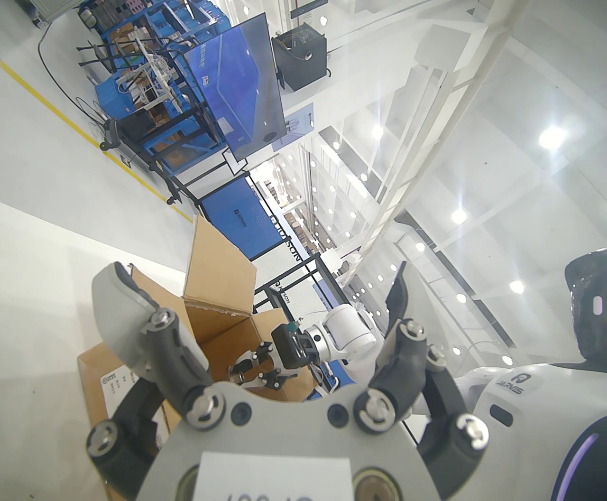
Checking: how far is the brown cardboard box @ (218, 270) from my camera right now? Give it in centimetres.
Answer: 37.6 centimetres
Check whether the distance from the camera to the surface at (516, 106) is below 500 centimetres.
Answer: Yes
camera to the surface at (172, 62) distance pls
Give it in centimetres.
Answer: 257.3 centimetres
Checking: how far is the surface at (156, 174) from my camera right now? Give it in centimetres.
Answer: 290.5 centimetres
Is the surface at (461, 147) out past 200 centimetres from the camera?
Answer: Yes
